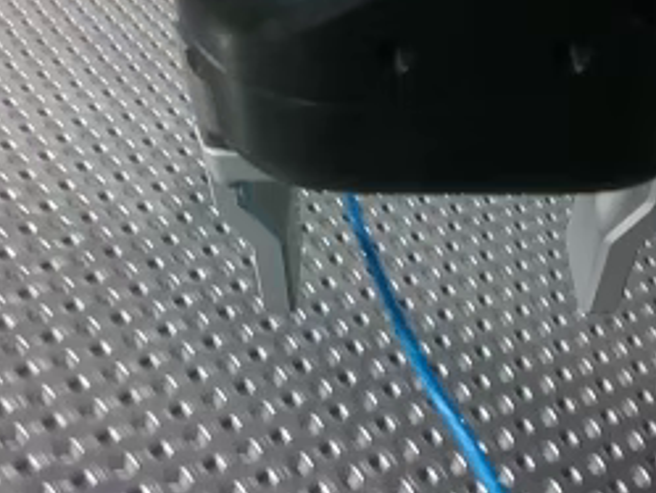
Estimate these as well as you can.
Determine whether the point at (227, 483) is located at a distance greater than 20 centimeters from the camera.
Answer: Yes
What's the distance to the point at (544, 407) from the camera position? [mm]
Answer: 356 millimeters
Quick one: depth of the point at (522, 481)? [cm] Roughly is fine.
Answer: 32 centimeters
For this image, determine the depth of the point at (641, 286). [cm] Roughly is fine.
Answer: 45 centimeters
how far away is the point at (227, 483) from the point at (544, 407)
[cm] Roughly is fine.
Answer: 15 centimeters
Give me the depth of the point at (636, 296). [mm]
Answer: 439 millimeters
